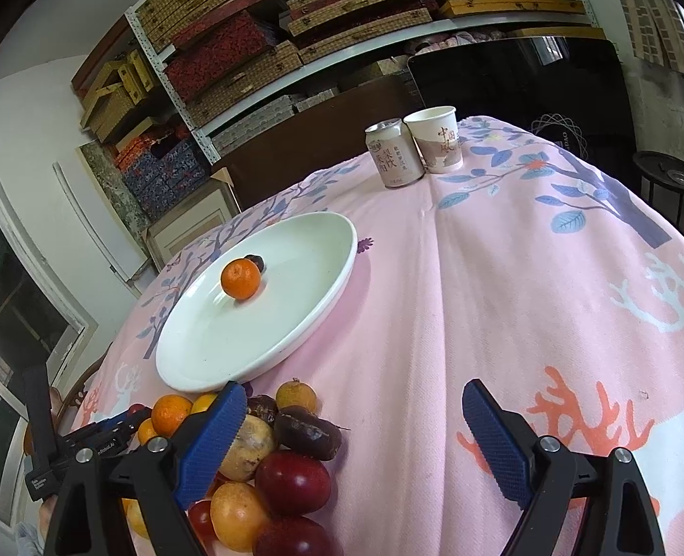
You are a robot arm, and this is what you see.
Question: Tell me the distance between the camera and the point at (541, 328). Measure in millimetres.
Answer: Maybe 142 millimetres.

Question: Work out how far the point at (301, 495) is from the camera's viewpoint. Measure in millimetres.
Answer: It's 112 millimetres away.

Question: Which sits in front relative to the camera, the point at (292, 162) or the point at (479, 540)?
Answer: It looks like the point at (479, 540) is nearer.

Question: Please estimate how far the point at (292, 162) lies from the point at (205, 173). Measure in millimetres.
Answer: Roughly 484 millimetres.

